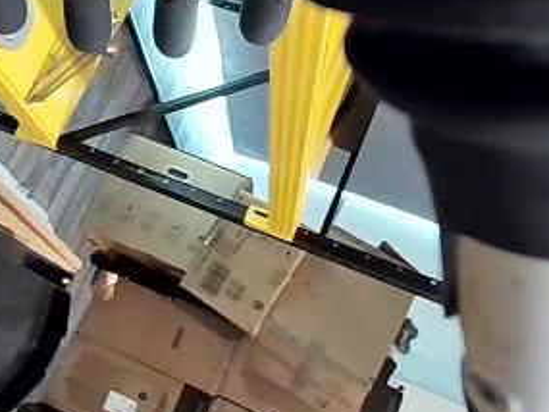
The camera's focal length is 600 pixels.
the spot at column 27, row 268 distance to camera:
48.3 cm.
the spot at column 303, row 235 ↔ the spot at column 347, row 56 distance:
99.5 cm.
depth at the spot at column 411, row 104:
7.0 cm.
range to the spot at column 347, row 56:
7.7 cm.
